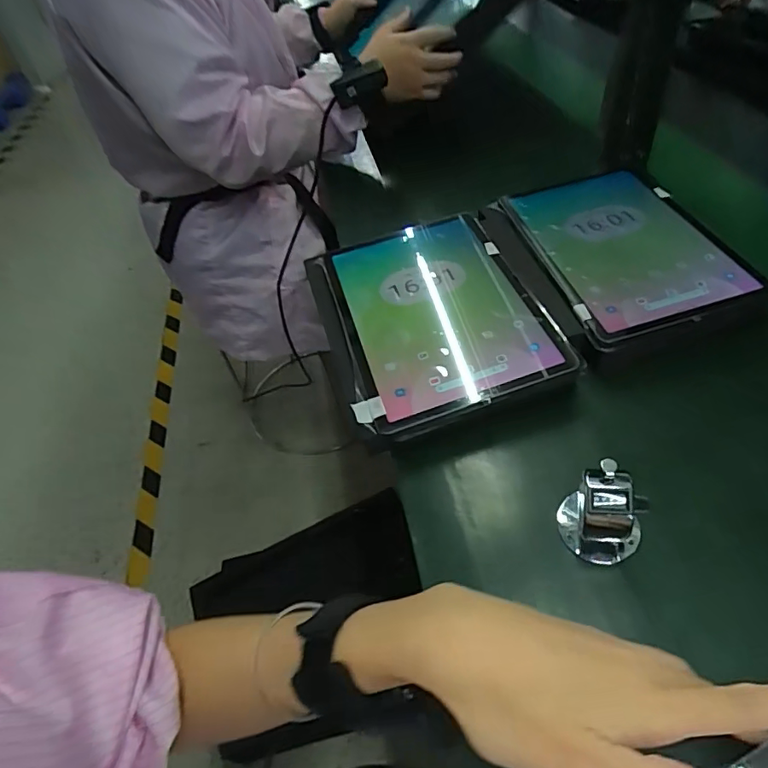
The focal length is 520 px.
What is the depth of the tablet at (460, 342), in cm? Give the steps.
Edges: (343, 397), (555, 322)
Physical size ≈ 20.6 cm
Apparent size = √((555 − 343)² + (397 − 322)²) = 225 px
Depth = focal length × physical size ÷ apparent size = 520 × 20.6 ÷ 225 = 47.6 cm
